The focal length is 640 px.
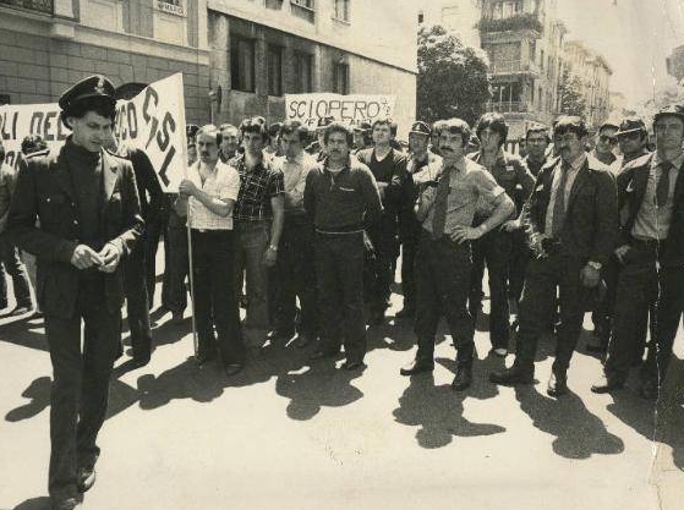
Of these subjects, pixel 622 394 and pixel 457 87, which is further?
pixel 457 87

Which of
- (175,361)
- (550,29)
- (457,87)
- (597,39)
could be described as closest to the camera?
(597,39)

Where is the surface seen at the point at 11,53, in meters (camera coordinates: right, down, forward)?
(-6.00, -3.67, 11.58)

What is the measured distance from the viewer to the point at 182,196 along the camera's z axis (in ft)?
15.7

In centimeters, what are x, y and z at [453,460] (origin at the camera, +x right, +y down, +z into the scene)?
(60, 111, 345)

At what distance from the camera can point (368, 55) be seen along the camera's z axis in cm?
1760

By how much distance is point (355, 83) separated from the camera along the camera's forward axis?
1750cm

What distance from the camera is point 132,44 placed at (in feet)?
44.0

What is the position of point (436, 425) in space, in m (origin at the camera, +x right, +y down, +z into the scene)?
(0.57, 1.03, 3.90)

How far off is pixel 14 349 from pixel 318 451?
3053 millimetres

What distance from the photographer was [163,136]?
4626 millimetres

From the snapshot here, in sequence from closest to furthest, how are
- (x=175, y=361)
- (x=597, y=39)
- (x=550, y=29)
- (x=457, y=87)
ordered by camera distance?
1. (x=597, y=39)
2. (x=550, y=29)
3. (x=175, y=361)
4. (x=457, y=87)

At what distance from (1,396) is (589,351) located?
4.51 m

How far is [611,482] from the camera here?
10.7ft

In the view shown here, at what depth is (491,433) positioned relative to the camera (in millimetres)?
3789

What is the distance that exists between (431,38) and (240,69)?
17219mm

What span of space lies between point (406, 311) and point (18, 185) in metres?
4.23

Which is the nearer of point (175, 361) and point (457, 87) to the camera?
point (175, 361)

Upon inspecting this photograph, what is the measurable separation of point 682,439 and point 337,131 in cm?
301

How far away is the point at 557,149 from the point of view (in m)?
4.45

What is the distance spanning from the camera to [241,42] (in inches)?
643

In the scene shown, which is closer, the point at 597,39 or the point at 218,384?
the point at 597,39

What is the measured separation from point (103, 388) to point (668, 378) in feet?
13.0
